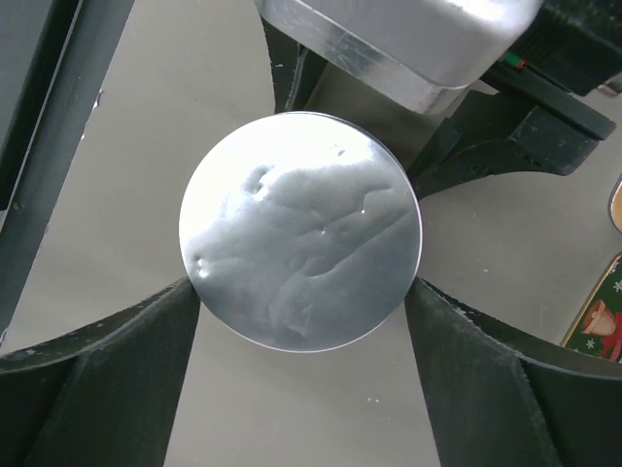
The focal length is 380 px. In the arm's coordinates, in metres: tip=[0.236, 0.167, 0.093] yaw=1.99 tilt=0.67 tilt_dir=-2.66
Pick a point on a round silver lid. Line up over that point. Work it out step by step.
Round silver lid: at (301, 218)
Going straight down, the gripper lands at: (301, 288)
Error right in the picture ≈ 0.001 m
Error up in the picture ≈ 0.030 m
Picture right, in the arm's axes = (cos(yaw), sin(yaw)) = (cos(1.99), sin(1.99)) = (-0.407, 0.913)
Picture up, in the arm's axes = (-sin(yaw), cos(yaw)) = (-0.913, -0.407)
Move = error right × picture right + error up × picture up = 0.001 × (-0.407, 0.913) + 0.030 × (-0.913, -0.407) = (-0.028, -0.011) m
Target = tip + move = (0.236, 0.167) + (-0.028, -0.011) = (0.208, 0.156) m
Distance to move = √((-0.028)² + (-0.011)²) = 0.030 m
Lined up before moving (within 0.02 m)? 0.030 ≥ 0.02, so no
